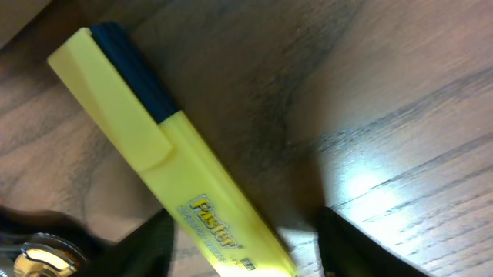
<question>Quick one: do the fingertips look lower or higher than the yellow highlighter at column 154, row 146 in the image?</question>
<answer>lower</answer>
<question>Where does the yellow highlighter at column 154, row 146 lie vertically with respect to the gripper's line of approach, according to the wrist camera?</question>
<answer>35 mm up</answer>
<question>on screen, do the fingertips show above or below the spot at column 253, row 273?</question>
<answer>above</answer>
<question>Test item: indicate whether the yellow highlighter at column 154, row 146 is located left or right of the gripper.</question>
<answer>left</answer>
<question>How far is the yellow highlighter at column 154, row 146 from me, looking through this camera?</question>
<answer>81 mm</answer>
